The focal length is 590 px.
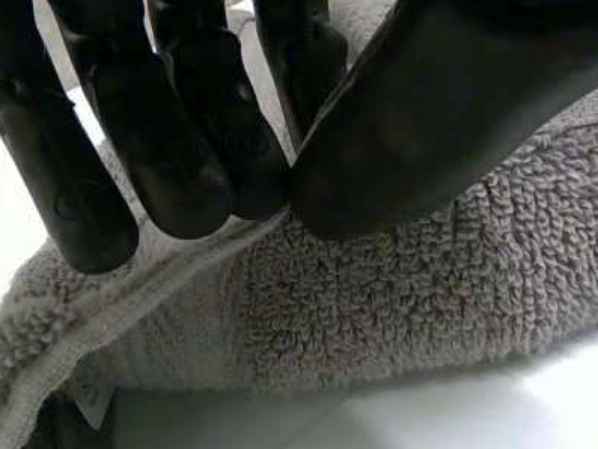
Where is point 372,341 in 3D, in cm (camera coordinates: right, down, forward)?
(2.5, 4.0, 19.9)

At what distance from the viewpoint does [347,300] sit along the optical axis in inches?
7.66

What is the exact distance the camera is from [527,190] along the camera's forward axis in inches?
8.04

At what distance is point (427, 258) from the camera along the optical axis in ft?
0.652

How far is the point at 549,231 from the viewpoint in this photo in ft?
0.672

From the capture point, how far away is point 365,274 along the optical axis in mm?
197

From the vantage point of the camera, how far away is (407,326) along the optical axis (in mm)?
200

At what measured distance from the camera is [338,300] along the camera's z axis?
0.193 m

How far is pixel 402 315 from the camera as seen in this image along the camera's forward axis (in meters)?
0.199

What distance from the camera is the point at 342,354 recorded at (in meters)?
0.195
